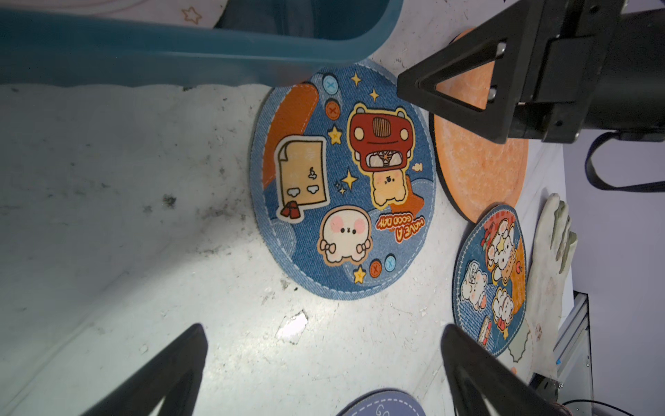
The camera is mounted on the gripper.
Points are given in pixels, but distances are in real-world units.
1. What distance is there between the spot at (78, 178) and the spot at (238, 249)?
Approx. 7.8 centimeters
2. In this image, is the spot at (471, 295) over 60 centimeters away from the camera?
No
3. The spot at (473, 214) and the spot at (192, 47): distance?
Approx. 29.0 centimeters
